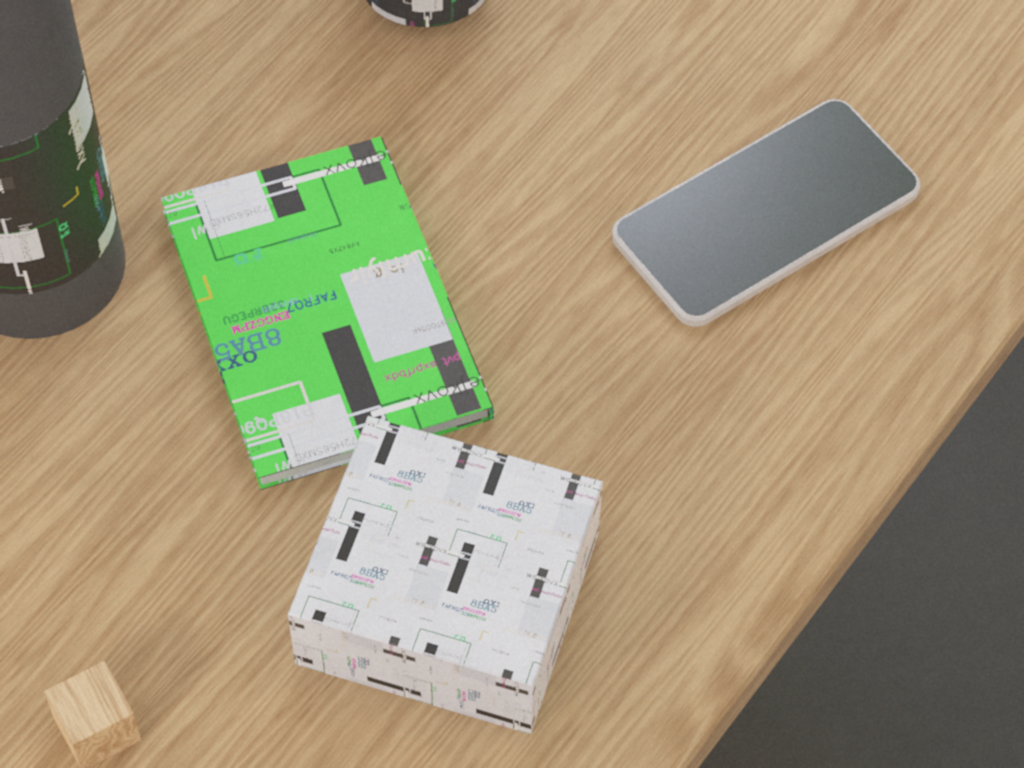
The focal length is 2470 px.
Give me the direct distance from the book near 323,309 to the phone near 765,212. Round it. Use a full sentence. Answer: Between the book near 323,309 and the phone near 765,212, the distance is 0.2 m.
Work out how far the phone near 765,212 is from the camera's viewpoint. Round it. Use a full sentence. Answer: In this image, the depth of the phone near 765,212 is roughly 1.3 m.
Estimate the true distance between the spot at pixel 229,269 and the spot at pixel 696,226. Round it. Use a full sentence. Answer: The distance separating the spot at pixel 229,269 and the spot at pixel 696,226 is roughly 0.2 m.
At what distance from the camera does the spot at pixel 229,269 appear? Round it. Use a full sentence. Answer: The photo places the spot at pixel 229,269 at a depth of 1.2 m.
